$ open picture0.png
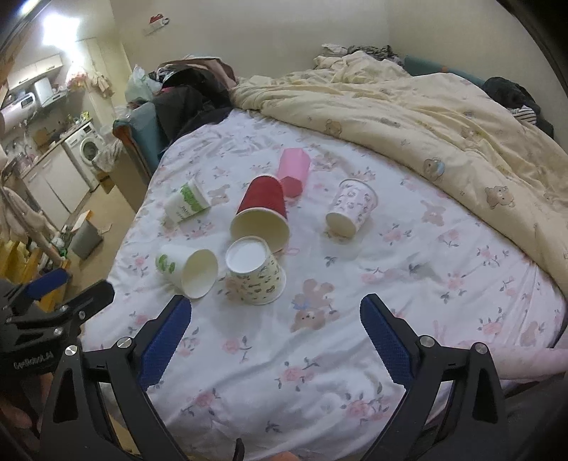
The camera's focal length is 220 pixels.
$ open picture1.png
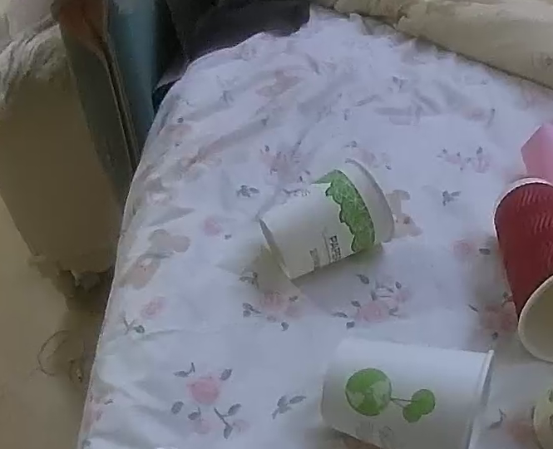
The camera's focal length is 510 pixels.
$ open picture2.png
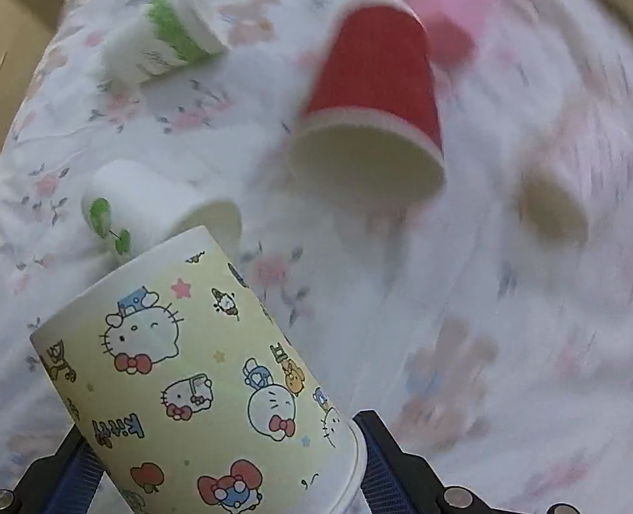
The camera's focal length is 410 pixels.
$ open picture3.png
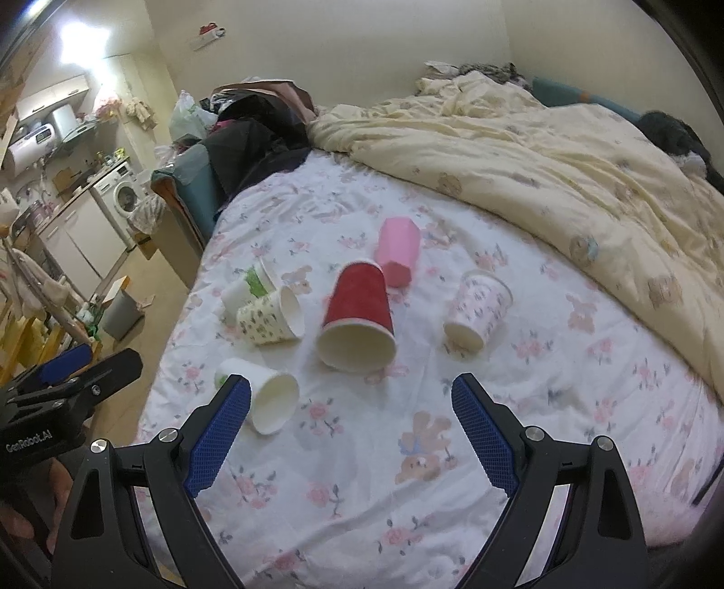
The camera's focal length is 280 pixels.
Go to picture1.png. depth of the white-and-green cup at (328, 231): 359 mm
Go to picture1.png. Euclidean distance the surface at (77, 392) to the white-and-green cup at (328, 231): 796 mm
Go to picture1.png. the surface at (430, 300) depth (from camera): 351 mm
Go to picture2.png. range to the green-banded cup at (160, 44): 249 mm
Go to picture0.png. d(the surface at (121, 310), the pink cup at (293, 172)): 393 mm
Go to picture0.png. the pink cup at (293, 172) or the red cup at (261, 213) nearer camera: The red cup
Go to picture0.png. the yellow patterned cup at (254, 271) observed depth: 241 mm
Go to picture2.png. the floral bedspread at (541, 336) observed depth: 214 mm
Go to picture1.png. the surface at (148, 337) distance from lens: 335 mm
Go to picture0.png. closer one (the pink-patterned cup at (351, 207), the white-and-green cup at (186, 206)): The pink-patterned cup
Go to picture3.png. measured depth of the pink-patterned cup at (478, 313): 275 mm
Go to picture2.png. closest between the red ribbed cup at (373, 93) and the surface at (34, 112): The red ribbed cup at (373, 93)
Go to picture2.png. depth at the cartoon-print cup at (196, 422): 70 mm
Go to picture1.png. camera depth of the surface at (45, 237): 1014 mm
